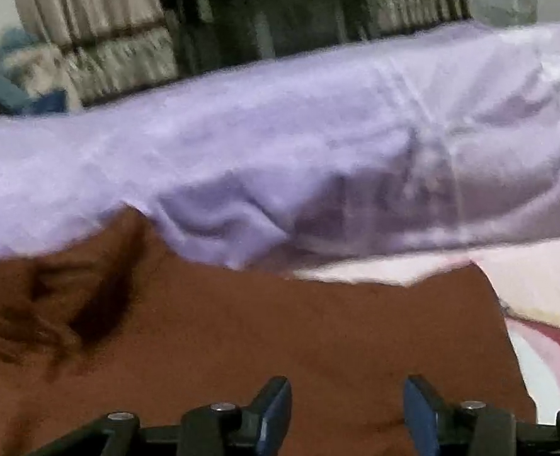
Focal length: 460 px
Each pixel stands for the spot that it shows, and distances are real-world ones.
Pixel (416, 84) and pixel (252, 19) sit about 288.7cm from each other.
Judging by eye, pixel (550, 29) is 52.7cm from the camera.
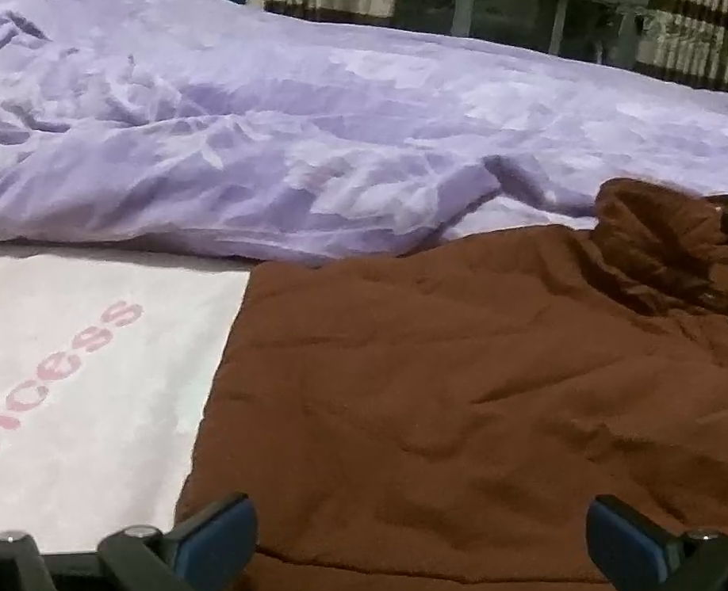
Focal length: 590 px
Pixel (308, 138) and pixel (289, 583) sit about 45.4cm from each other.
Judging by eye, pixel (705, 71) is 207.2cm from the camera.
